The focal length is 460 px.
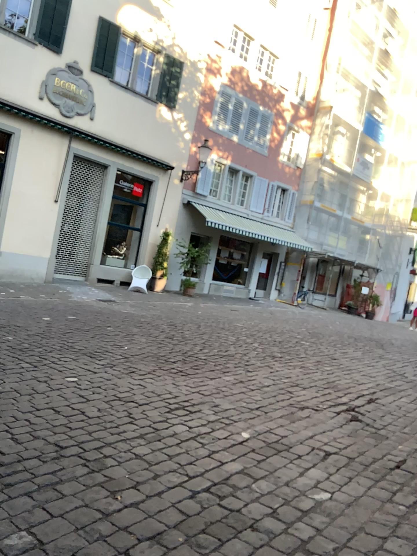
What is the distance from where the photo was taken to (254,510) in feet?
7.66

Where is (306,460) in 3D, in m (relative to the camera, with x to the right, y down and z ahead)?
(0.65, 1.25, 3.02)

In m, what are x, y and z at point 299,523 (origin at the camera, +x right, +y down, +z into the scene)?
(0.45, 1.24, 2.26)

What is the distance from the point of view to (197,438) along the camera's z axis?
10.6ft

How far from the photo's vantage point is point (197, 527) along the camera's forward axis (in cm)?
214

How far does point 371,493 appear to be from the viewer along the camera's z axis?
104 inches

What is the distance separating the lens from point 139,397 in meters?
4.04

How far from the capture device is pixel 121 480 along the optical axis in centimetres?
251

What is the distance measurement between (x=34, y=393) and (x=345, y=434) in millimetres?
2580

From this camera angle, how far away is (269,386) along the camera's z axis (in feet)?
16.0

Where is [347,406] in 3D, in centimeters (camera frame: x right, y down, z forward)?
(137, 131, 446)

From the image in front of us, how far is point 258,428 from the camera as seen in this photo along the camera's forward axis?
11.7 feet

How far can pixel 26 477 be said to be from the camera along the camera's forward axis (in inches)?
95.4

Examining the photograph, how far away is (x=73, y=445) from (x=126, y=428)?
0.47 m
